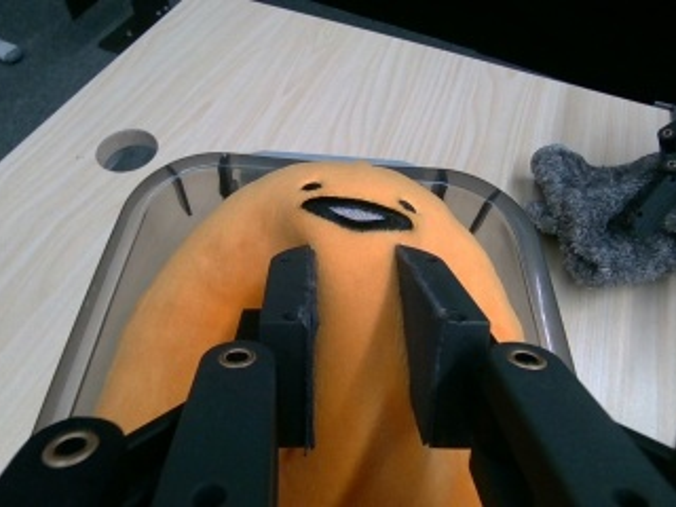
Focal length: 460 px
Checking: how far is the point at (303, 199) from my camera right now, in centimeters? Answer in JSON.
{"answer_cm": 12.1}
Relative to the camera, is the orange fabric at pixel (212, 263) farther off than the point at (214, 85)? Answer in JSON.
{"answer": false}
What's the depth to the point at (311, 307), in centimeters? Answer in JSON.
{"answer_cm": 8.2}
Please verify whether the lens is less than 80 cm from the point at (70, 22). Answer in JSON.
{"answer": false}
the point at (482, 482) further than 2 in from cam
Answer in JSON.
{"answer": true}
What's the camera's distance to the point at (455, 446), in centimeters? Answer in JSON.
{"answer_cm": 8.1}
